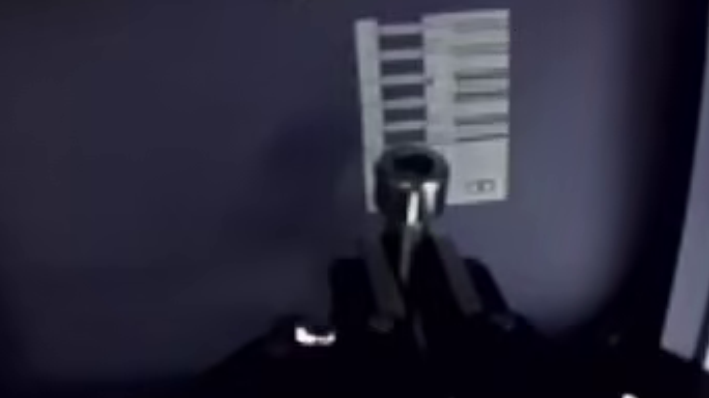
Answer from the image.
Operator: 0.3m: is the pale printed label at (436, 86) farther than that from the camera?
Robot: nope
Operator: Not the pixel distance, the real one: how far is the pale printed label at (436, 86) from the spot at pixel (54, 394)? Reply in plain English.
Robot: From the pale printed label at (436, 86) to the spot at pixel (54, 394) it is 0.136m.
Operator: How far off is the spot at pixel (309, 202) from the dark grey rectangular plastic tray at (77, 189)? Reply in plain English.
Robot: The Euclidean distance from the dark grey rectangular plastic tray at (77, 189) to the spot at pixel (309, 202) measures 0.058m.
